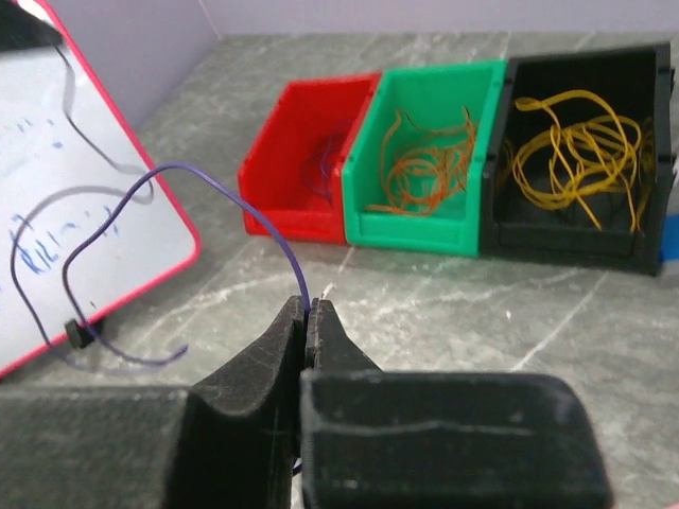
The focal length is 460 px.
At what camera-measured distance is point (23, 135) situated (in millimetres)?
451

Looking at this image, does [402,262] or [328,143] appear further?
[328,143]

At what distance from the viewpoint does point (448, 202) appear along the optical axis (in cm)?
44.6

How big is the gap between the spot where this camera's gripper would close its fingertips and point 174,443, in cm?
11.8

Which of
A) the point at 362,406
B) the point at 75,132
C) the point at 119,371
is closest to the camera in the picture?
the point at 362,406

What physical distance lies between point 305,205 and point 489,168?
0.740ft

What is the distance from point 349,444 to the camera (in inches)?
1.20

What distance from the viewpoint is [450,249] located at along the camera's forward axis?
1.270 ft

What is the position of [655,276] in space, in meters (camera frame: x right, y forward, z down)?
(0.230, 0.338, 0.016)

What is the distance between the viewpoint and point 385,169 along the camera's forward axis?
46.2cm

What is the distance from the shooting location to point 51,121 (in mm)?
449

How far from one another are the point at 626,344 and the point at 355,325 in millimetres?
207

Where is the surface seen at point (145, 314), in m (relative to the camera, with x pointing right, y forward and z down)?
(-0.221, 0.518, 0.068)

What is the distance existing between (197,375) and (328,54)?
49.5 centimetres

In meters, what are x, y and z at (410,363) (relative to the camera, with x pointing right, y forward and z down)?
(0.057, 0.376, 0.088)

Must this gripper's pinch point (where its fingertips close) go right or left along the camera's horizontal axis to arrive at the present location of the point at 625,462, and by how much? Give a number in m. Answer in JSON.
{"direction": "right", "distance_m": 0.188}

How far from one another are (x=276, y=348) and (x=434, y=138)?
44.5 centimetres

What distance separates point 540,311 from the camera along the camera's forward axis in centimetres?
36.2

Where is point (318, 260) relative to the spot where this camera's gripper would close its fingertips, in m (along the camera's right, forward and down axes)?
(-0.012, 0.322, -0.012)

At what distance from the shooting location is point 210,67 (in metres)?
0.802

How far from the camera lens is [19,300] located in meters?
0.490

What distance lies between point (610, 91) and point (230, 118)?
49.4cm

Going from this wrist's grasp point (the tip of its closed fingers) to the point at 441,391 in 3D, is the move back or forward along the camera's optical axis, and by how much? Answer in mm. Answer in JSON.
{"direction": "back", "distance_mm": 116}

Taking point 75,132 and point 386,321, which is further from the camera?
point 75,132

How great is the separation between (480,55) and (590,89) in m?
0.187

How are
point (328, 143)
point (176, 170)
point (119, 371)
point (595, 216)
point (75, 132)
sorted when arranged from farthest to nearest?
point (176, 170) → point (328, 143) → point (119, 371) → point (75, 132) → point (595, 216)
